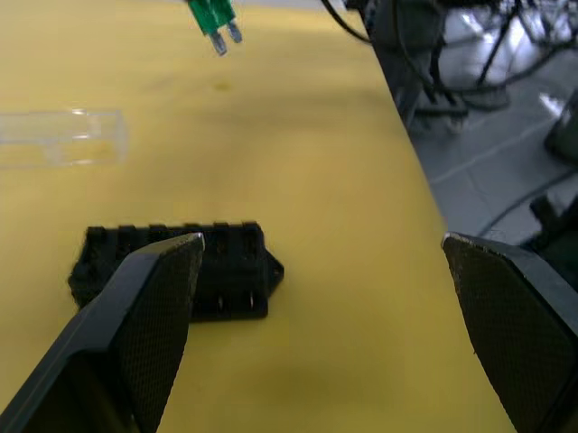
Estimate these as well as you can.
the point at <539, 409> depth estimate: 6.3 cm
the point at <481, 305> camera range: 8.2 cm
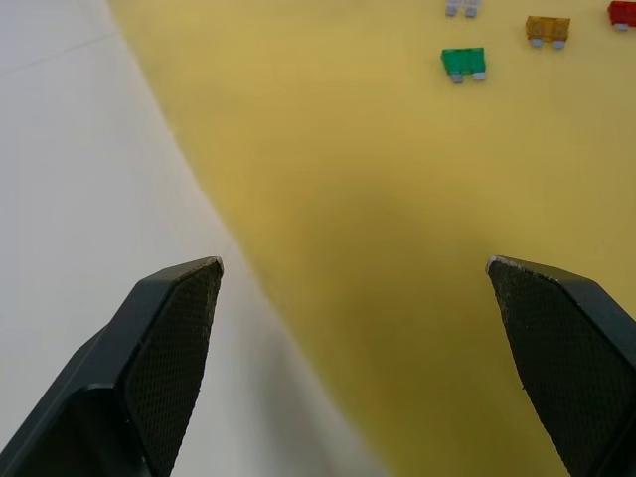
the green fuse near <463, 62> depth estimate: 17.9 cm
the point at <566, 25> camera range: 18.4 cm
